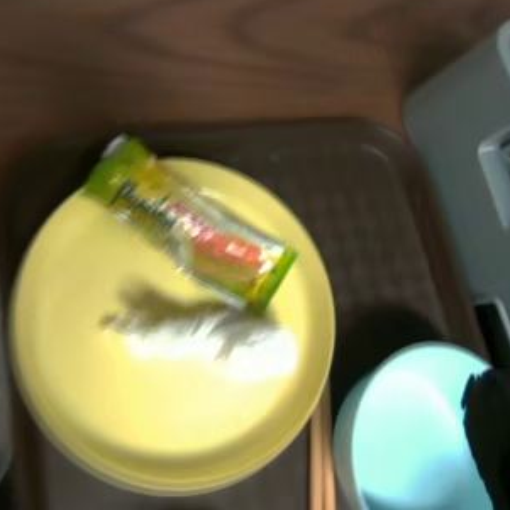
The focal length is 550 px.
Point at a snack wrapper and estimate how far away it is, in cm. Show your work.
Location: (192, 226)
Endpoints: (100, 162), (276, 289)
Size in the image = √((276 - 100)² + (289 - 162)²) = 217 px
Actual size ≈ 13.2 cm
Depth = focal length × actual size / size in the image = 550 × 13.2 / 217 = 33.5 cm
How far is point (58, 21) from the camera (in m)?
0.373
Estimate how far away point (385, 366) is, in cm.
31.1
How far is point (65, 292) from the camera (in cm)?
31.2
